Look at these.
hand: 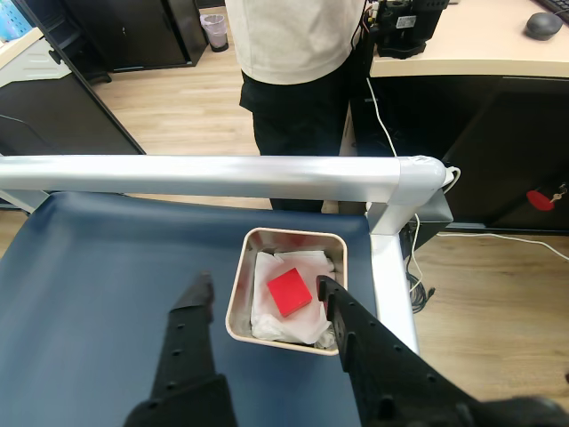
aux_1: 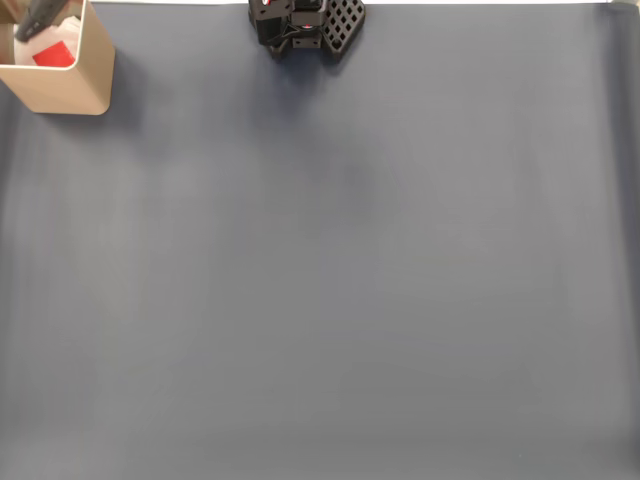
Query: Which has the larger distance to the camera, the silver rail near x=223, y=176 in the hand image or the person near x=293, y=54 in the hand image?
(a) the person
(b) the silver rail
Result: a
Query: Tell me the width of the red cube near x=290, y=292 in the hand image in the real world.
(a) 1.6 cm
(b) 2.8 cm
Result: b
